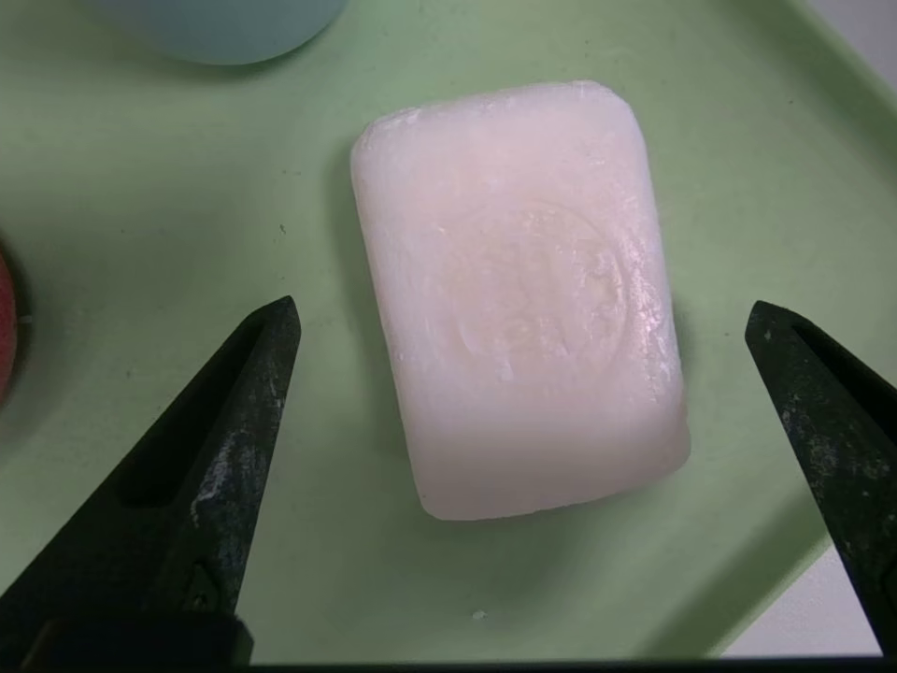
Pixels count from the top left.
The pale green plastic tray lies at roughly 14.5 centimetres from the camera.
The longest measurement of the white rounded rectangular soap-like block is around 8.3 centimetres.
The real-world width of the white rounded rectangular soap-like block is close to 5.8 centimetres.
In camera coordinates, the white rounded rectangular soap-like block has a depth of 12.0 centimetres.
